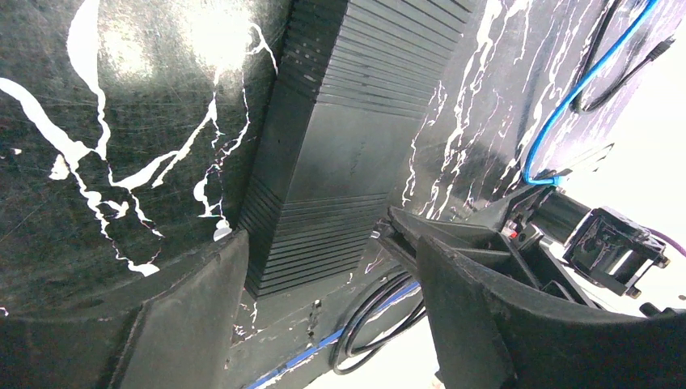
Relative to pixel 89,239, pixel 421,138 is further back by 10.0 centimeters.
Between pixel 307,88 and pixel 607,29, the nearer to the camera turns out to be pixel 307,88.
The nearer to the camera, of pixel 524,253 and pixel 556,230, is pixel 524,253.
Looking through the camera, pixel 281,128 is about 12.8 centimeters away.
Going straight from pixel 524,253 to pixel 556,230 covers 29.0 centimeters.
